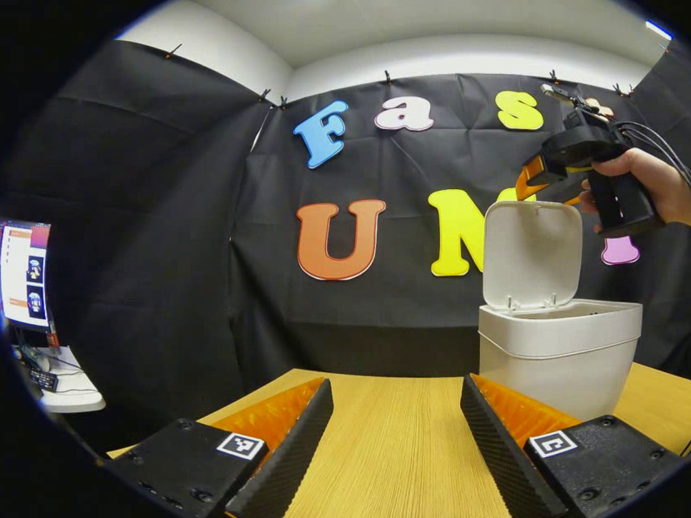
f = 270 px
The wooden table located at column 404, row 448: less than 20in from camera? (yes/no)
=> yes
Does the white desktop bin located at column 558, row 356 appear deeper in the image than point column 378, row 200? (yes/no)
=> no
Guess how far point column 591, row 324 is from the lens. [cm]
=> about 16.2cm
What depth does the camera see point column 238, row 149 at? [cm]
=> about 91.2cm
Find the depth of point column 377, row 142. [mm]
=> about 840mm
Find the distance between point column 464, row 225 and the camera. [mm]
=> about 697mm
